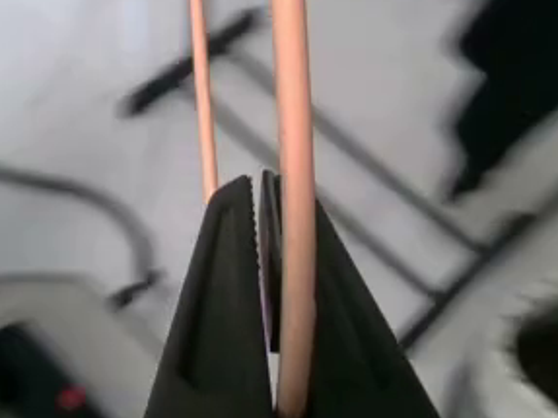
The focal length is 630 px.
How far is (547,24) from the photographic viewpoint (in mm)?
748

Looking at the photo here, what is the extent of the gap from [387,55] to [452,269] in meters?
0.526

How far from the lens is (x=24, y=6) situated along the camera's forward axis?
54.49 inches

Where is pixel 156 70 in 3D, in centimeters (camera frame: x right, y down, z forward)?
(-27.1, -30.3, 136.4)

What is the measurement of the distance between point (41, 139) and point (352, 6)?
79.7cm

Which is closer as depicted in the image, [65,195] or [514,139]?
[514,139]

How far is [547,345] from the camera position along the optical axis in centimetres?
114.2

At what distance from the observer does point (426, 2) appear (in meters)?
1.573

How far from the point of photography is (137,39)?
1.396 meters

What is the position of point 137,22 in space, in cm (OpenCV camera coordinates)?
(-32.7, -42.8, 141.9)

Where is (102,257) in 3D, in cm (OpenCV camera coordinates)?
(-33.3, 9.2, 115.3)

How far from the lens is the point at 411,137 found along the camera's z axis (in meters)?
1.390

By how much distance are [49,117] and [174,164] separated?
28.1 cm

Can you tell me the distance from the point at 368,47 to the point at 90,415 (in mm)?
1045

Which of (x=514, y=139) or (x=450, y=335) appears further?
(x=450, y=335)

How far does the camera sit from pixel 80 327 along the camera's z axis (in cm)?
85.5

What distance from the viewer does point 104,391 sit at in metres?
0.811

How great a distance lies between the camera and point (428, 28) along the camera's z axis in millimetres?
1540

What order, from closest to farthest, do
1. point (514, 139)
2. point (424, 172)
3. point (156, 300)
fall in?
point (514, 139), point (156, 300), point (424, 172)

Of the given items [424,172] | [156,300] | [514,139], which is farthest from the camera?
[424,172]

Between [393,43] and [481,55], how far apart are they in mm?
624

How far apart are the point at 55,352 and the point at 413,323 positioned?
0.662 metres

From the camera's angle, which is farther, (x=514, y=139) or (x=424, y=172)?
(x=424, y=172)
